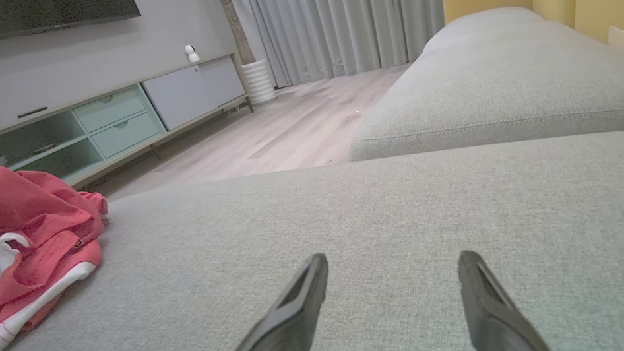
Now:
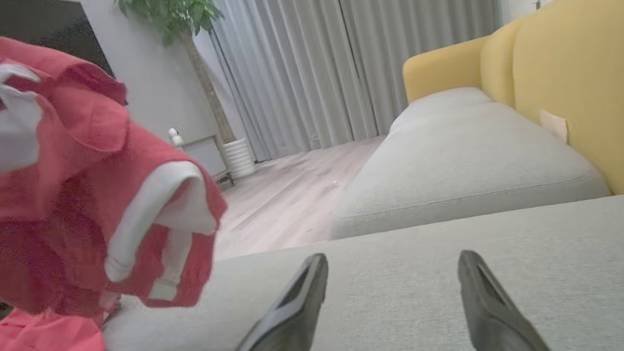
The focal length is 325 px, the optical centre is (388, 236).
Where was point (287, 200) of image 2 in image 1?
[307, 129]
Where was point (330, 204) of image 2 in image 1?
[352, 135]
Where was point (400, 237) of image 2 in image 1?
[438, 157]
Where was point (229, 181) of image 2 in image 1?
[248, 107]
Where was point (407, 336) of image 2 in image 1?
[452, 282]
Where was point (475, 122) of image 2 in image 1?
[528, 38]
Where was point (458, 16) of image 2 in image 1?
out of view
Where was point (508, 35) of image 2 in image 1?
out of view
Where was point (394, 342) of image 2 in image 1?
[433, 289]
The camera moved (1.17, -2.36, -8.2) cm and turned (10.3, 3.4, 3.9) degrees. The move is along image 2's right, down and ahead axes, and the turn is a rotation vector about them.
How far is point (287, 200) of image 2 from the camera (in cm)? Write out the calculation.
In image 1: (307, 129)
Lens distortion: small
Corrected for the turn = (307, 129) rotated by (-10.3, -3.4, -3.9) degrees = (285, 196)
Parallax in y = 196 - 200 = -4 px, too small to triangulate
Estimated depth ≈ 217.5 cm
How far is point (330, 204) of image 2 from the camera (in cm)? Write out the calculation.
In image 1: (352, 135)
Lens distortion: small
Corrected for the turn = (352, 135) rotated by (-10.3, -3.4, -3.9) degrees = (329, 199)
Parallax in y = 199 - 204 = -5 px, too small to triangulate
Estimated depth ≈ 187.5 cm
